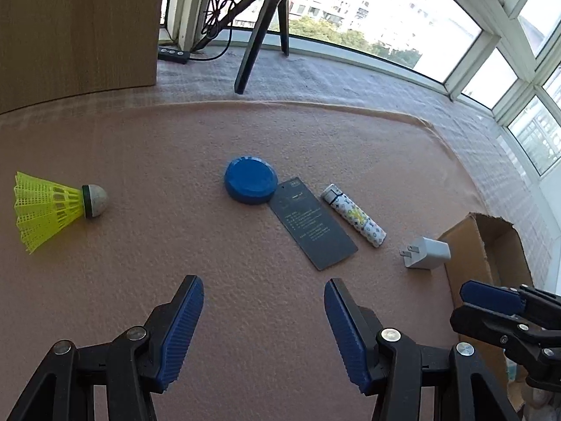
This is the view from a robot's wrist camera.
### Told to pick the object farther left in the photo, which should the robot choose: the yellow shuttlecock or the round blue lid?
The yellow shuttlecock.

### Suppose the image is rotated so its right edge becomes the top edge. Would the round blue lid be below or above the yellow shuttlecock?
Above.

### Switching sharp focus from the round blue lid to the yellow shuttlecock, should the focus distance move nearer or farther?
Nearer.

